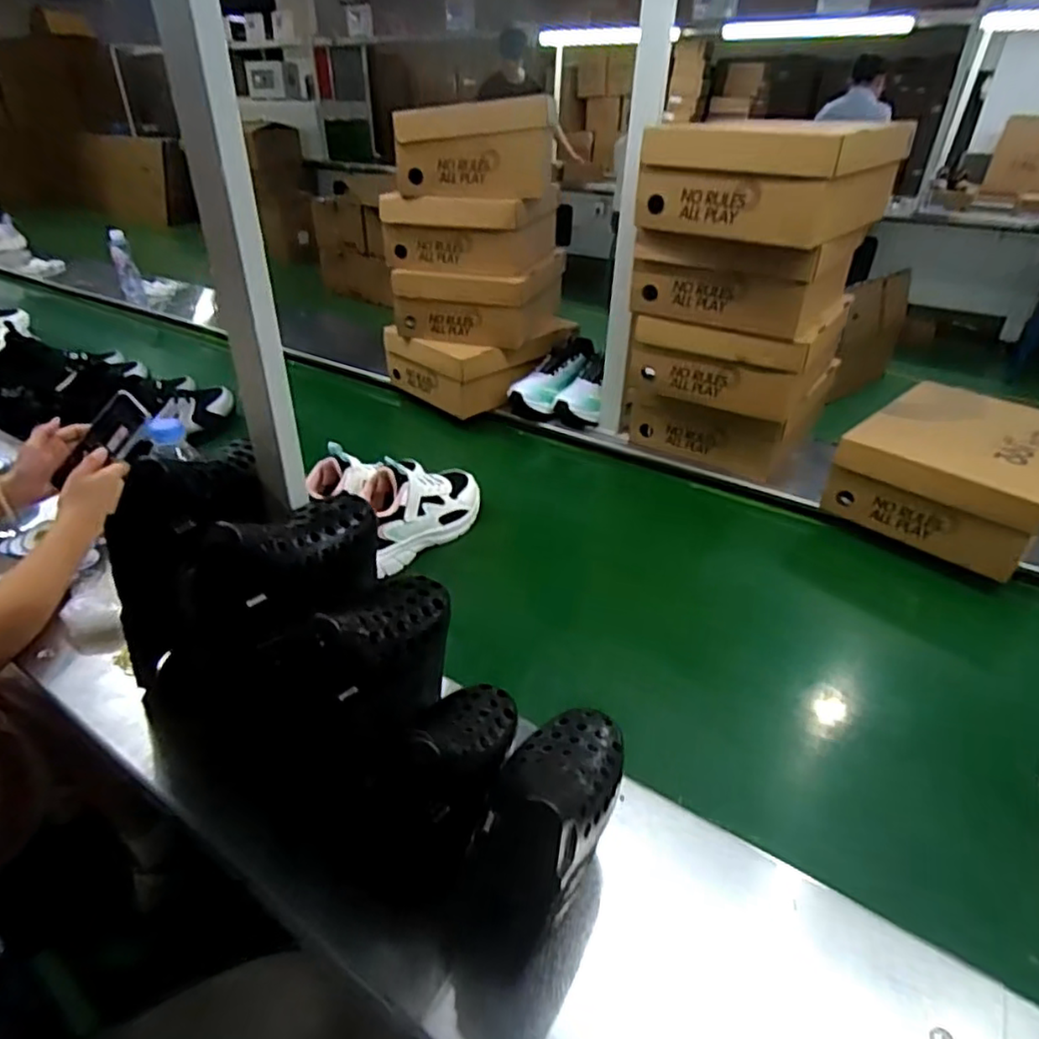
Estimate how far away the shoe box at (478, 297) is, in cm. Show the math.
Opposite edges: (393, 316), (560, 296)
True span parallel to the image plane ≈ 32.1 cm
Span in the image = √((560 - 393)² + (316 - 296)²) = 168 px
Focal length ≈ 640 px
Distance from the camera = focal length · true span / span in the image = 640 · 32.1 / 168 = 122.3 cm
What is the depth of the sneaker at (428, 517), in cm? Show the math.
Opposite edges: (387, 457), (387, 576)
True span parallel to the image plane ≈ 16.2 cm
Span in the image = 576 - 457 = 119 px
Distance from the camera = focal length · true span / span in the image = 640 · 16.2 / 119 = 87.1 cm
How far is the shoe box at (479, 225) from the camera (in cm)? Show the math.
Opposite edges: (382, 236), (555, 229)
True span parallel to the image plane ≈ 31.7 cm
Span in the image = √((555 - 382)² + (236 - 229)²) = 173 px
Distance from the camera = focal length · true span / span in the image = 640 · 31.7 / 173 = 117.3 cm
